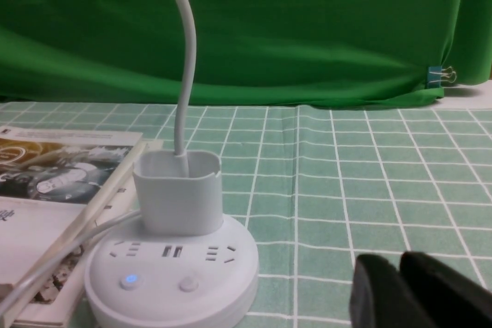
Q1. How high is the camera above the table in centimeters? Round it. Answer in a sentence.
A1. The camera is at 26 cm.

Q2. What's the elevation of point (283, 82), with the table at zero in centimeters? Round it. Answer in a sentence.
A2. Its height is 3 cm.

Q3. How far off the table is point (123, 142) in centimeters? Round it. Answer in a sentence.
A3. Its height is 4 cm.

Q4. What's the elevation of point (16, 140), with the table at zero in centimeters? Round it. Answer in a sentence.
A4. Its height is 4 cm.

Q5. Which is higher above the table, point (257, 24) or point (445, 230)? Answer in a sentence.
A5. It's point (257, 24).

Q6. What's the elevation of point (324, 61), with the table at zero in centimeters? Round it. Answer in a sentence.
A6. It's 6 cm up.

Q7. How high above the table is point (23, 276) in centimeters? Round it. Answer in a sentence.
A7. It's 4 cm up.

